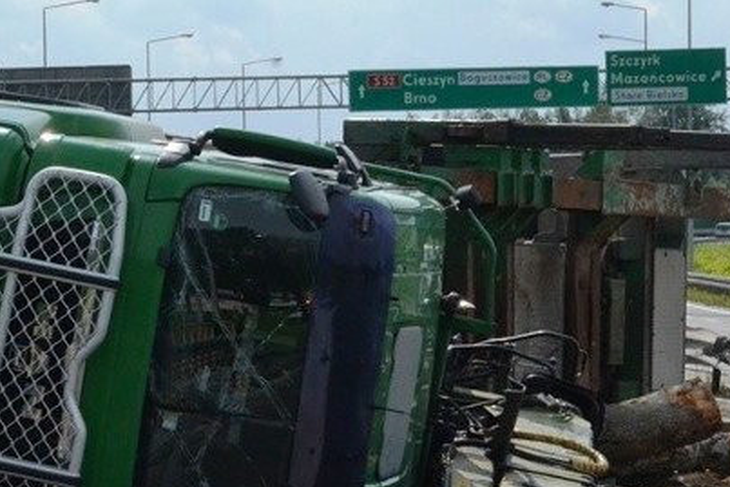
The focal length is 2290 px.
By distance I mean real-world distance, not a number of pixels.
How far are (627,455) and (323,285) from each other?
14.1ft

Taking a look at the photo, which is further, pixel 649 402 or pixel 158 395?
pixel 649 402

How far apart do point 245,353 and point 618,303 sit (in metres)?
9.01

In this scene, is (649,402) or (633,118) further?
(633,118)

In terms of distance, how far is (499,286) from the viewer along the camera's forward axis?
693 inches

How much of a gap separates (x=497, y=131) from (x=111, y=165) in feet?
22.9

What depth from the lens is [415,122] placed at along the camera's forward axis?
16.6m

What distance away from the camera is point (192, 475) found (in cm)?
1015

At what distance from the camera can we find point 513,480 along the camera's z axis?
1111 cm

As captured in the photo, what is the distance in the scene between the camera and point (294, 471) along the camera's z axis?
1026 centimetres

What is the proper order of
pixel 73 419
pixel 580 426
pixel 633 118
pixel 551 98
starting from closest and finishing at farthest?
pixel 73 419, pixel 580 426, pixel 551 98, pixel 633 118

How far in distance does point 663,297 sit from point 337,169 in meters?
8.59

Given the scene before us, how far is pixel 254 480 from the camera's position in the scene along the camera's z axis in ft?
33.6

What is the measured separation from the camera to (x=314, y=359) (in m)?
10.3

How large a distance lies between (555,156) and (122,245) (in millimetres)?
8812

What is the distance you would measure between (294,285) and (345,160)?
845mm

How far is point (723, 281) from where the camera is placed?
69861 mm

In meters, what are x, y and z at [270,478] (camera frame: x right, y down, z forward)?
(-0.42, 1.06, 10.26)

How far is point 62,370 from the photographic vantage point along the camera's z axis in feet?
32.6

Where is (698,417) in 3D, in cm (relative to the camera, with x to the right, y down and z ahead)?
(206, 107, 1417)

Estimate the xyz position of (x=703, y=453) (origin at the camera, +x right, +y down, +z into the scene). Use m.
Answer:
(2.14, 1.33, 14.46)

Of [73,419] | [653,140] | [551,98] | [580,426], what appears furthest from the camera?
[551,98]
